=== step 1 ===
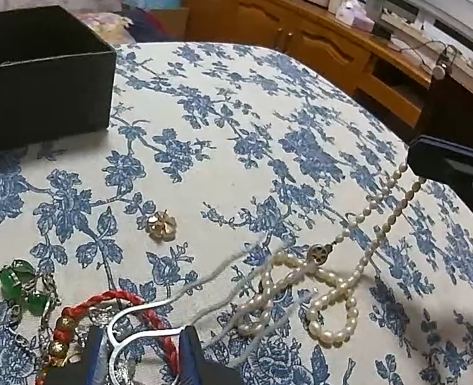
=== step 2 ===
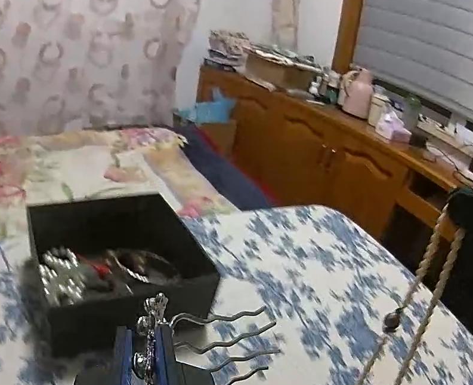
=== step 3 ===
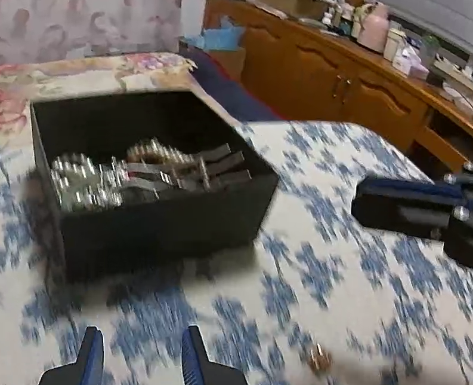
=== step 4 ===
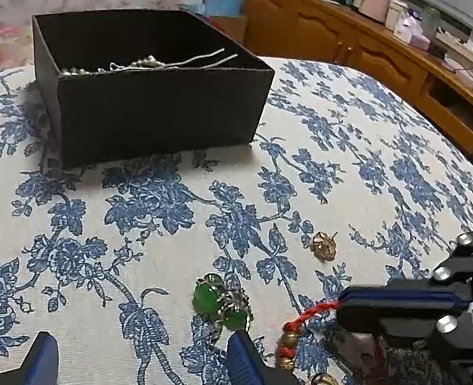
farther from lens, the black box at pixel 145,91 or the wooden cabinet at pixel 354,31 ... The wooden cabinet.
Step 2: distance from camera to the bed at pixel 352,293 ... 39 cm.
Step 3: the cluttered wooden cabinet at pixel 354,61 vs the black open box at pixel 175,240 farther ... The cluttered wooden cabinet.
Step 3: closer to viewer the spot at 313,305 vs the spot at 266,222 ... The spot at 313,305.
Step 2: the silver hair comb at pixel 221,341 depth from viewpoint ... 28 cm.
